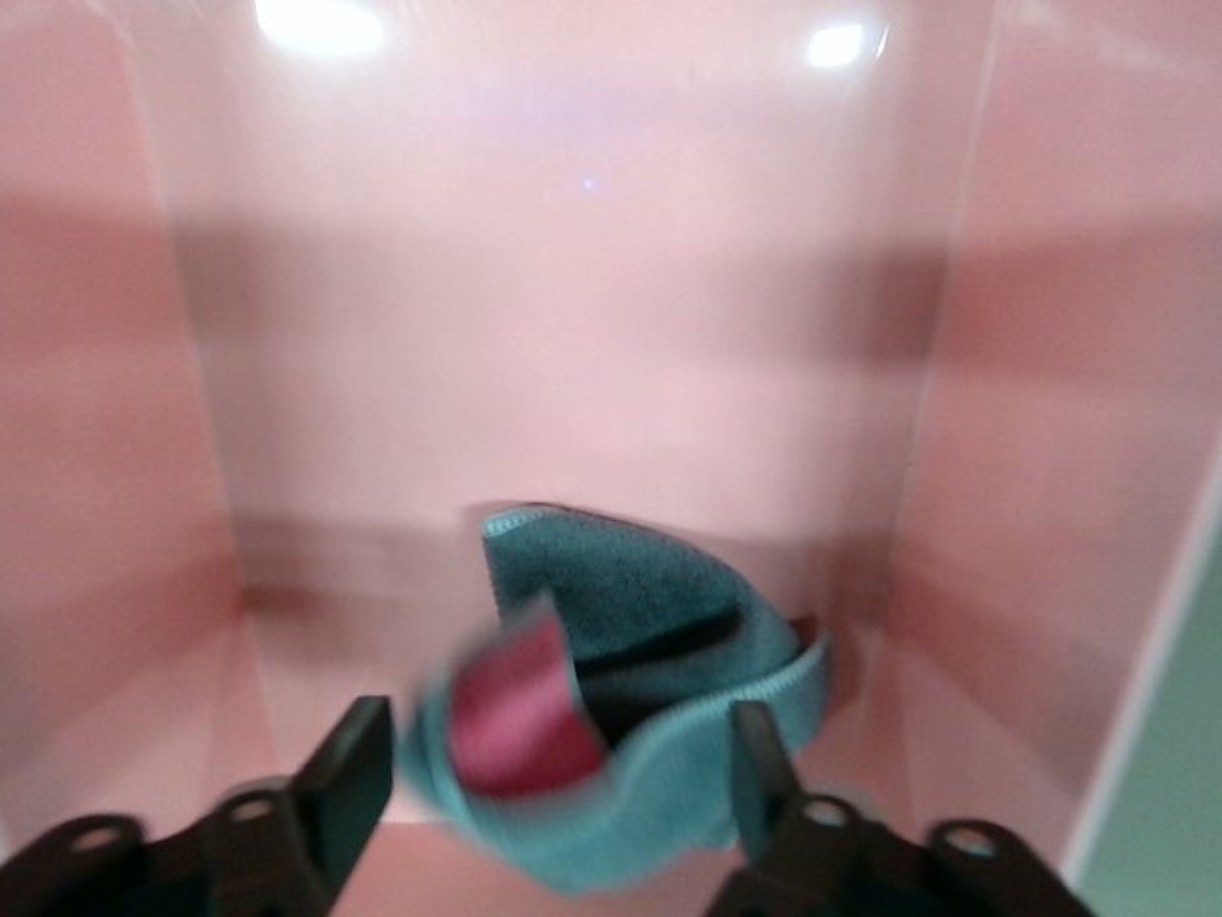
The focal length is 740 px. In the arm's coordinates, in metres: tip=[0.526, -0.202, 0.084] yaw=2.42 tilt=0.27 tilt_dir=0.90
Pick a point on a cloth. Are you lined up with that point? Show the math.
Cloth: at (642, 698)
Going straight down, the gripper lands at: (574, 567)
Offset right in the picture ≈ 0.019 m
Offset up in the picture ≈ -0.025 m
Picture right, in the arm's axes = (cos(yaw), sin(yaw)) = (cos(2.42), sin(2.42)) = (-0.751, 0.661)
Picture up, in the arm's axes = (-sin(yaw), cos(yaw)) = (-0.661, -0.751)
Move = offset right · picture right + offset up · picture up = 0.019 · (-0.751, 0.661) + (-0.025) · (-0.661, -0.751) = (0.002, 0.031) m
Goal = tip + move = (0.526, -0.202) + (0.002, 0.031) = (0.528, -0.171) m
Length of the move = √(0.002² + 0.031²) = 0.031 m
Lined up (within 0.02 m)? 0.031 ≥ 0.02, so no
